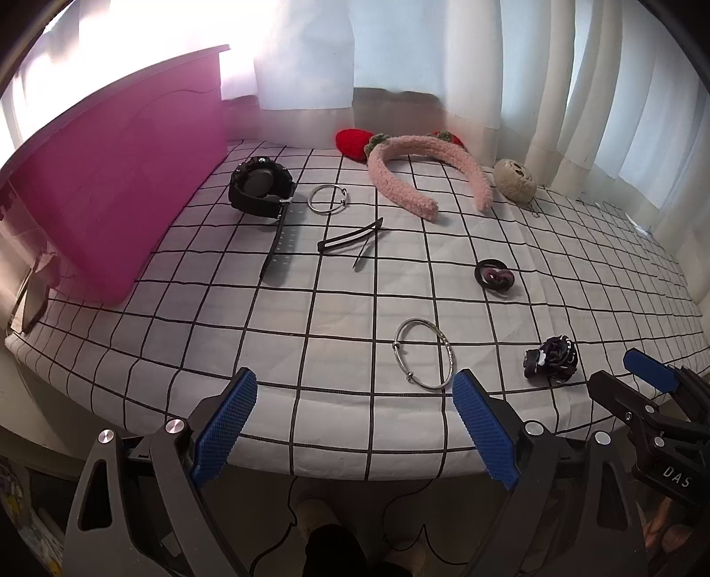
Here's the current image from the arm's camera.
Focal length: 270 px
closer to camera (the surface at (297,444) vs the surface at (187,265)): surface at (297,444)
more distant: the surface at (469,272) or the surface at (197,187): surface at (197,187)
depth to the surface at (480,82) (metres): 0.240
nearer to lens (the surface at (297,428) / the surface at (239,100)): surface at (297,428)
